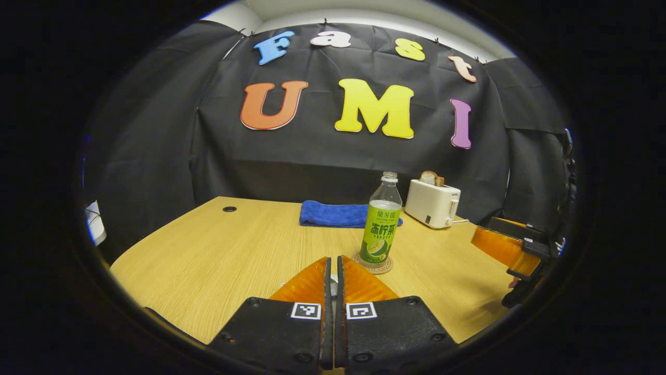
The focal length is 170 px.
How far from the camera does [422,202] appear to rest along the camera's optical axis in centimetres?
51.3

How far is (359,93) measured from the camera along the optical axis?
0.58 metres

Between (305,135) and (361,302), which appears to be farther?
(305,135)

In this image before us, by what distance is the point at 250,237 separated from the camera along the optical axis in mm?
354

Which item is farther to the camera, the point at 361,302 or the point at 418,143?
the point at 418,143

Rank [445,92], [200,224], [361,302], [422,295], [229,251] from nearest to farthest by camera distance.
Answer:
[361,302]
[422,295]
[229,251]
[200,224]
[445,92]

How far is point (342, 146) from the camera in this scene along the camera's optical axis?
627 millimetres

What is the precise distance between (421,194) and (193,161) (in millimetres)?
1001

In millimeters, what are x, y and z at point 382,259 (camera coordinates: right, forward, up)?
(95, 279, -151)

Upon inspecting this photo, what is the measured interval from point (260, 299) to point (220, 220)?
0.46 meters

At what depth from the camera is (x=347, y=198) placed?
665 millimetres

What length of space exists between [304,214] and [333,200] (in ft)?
0.69

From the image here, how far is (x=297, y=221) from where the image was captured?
489mm

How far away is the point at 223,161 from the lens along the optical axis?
2.019 ft

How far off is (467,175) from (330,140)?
69.2 cm

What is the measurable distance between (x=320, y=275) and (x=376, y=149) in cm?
60.5

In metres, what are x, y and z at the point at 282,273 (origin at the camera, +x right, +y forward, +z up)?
(-0.089, 0.247, -0.169)

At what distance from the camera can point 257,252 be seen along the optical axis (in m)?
0.30

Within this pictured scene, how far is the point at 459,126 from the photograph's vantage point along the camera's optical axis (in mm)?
556

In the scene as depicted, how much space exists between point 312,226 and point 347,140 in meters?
0.39

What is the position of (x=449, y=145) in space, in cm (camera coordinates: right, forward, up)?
(54.0, 59.6, 23.2)

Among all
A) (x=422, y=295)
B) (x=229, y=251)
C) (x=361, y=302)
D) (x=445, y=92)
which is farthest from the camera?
(x=445, y=92)

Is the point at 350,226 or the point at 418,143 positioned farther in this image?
the point at 418,143
